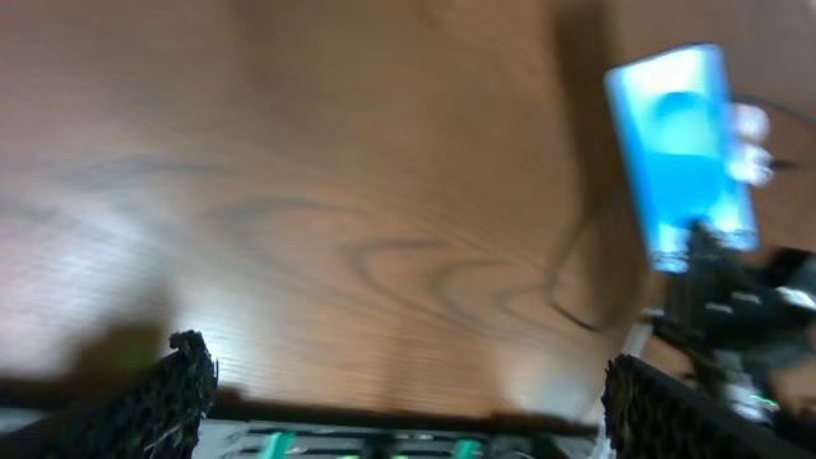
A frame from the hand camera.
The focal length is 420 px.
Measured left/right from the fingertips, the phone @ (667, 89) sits 18 cm right.
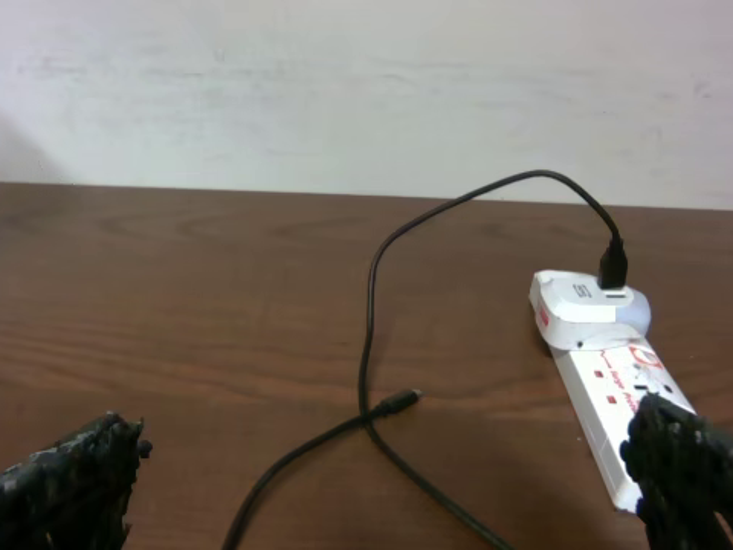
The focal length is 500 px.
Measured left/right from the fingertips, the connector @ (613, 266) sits 16 cm right.
